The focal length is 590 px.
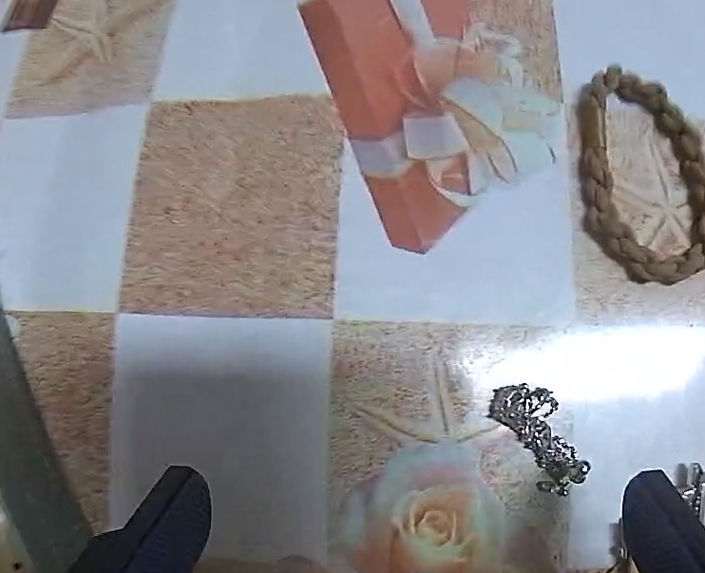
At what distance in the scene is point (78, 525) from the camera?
0.143 meters

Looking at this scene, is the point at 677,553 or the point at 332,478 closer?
the point at 677,553

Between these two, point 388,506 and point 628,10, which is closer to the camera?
point 388,506

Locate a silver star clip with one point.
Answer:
[698, 491]

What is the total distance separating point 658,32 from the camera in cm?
16.3

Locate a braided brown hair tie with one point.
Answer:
(644,179)

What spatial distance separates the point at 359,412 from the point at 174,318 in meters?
0.057

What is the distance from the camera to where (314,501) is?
0.474 feet

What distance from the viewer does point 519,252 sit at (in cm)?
15.2

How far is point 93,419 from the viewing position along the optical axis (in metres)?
0.154

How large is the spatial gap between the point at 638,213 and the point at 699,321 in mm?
36

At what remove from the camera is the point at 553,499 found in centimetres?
13.8

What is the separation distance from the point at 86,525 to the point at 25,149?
0.123 metres

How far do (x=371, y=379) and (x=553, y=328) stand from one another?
50mm

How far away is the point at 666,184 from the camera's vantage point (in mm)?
152

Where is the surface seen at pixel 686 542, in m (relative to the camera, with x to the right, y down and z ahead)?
(0.053, 0.041, 0.077)

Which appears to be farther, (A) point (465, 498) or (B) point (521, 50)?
(B) point (521, 50)

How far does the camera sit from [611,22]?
0.165 meters

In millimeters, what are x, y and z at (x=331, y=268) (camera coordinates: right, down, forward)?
(-6, -5, 156)
